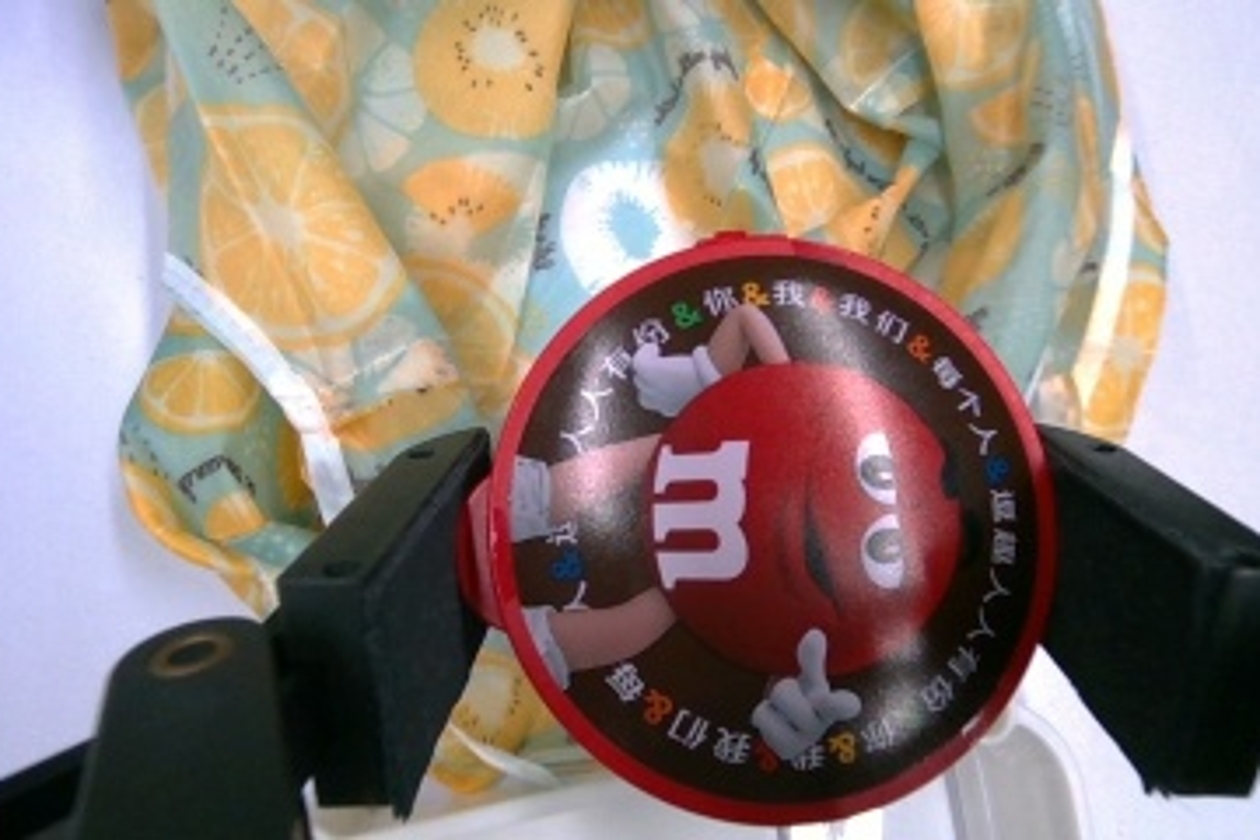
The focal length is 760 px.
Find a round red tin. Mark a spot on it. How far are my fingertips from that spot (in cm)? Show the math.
Where the fingertips would meet: pixel (747, 478), depth ≈ 11.2 cm
Round red tin: pixel (771, 565), depth ≈ 8.1 cm
Ahead = object depth - fingertip depth = 8.1 - 11.2 = -3.1 cm
Right of the fingertips ≈ 0.0 cm
Down from the fingertips ≈ 0.7 cm
Total distance = sqrt(ahead^2 + right^2 + down^2) = sqrt((-3.1)^2 + 0.0^2 + 0.7^2) = 3.2 cm
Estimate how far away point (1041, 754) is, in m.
0.20
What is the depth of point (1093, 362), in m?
0.22
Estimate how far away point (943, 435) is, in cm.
8.3
